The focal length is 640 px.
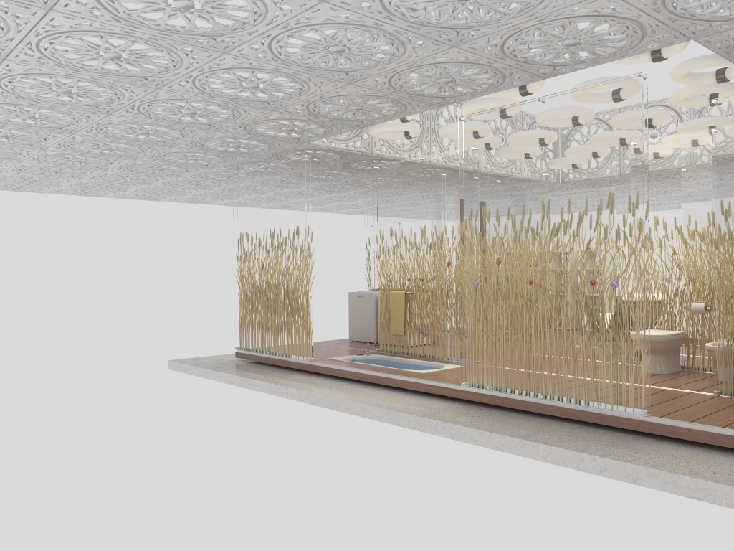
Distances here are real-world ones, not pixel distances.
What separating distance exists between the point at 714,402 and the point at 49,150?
8.28m

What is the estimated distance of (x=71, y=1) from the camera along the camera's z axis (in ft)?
12.7

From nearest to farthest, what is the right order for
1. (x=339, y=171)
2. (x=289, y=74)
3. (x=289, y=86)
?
(x=289, y=74)
(x=289, y=86)
(x=339, y=171)

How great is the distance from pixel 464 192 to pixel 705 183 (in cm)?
280

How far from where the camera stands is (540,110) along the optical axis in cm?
546

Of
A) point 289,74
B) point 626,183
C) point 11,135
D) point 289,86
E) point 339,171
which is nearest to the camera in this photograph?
point 626,183

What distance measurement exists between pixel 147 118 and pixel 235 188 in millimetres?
2571

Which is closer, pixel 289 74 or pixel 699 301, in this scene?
pixel 289 74

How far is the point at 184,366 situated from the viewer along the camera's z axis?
9099mm

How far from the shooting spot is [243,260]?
30.1ft

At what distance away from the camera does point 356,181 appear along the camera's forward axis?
38.3 ft

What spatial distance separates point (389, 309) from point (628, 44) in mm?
4824

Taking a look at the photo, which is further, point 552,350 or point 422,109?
point 422,109

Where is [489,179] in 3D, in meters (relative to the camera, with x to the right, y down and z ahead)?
(1.13, -0.89, 5.88)

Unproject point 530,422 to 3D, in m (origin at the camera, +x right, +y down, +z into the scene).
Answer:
(1.38, 1.24, 5.36)

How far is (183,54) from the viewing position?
4.85m

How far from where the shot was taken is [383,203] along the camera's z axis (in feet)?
28.7

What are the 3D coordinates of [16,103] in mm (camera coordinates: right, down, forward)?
(-3402, -1668, 6176)

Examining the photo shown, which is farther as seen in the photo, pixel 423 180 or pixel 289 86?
pixel 423 180

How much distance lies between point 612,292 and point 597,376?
69 cm

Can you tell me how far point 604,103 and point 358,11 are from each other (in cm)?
218

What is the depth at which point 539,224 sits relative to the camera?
5480 millimetres

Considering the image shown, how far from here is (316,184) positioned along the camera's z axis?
475 inches
